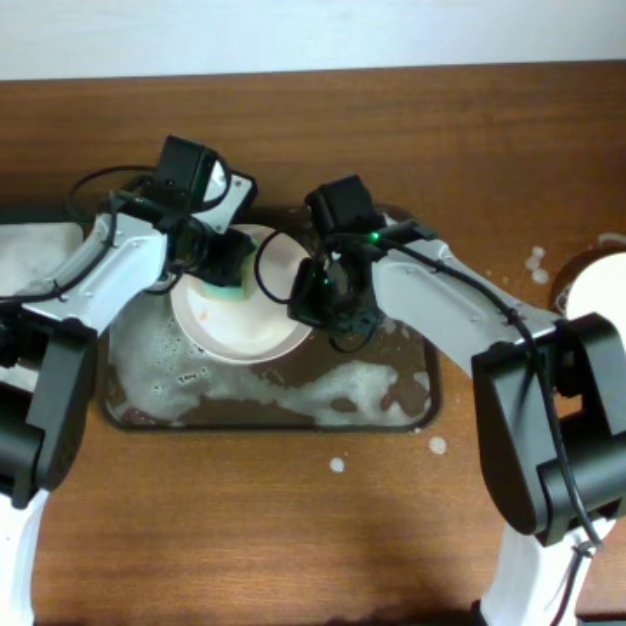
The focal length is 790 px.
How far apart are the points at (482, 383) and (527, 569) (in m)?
0.17
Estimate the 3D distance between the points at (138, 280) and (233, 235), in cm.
22.1
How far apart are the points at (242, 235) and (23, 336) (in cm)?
35.9
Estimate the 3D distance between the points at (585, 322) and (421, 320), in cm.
13.9
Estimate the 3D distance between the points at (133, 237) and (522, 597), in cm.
42.2
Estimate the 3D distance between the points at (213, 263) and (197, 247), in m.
0.05
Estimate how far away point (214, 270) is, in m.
0.89
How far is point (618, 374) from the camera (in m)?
0.50
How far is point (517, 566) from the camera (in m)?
0.60
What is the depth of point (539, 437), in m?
0.49
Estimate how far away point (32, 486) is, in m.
0.56
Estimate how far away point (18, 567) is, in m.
0.63
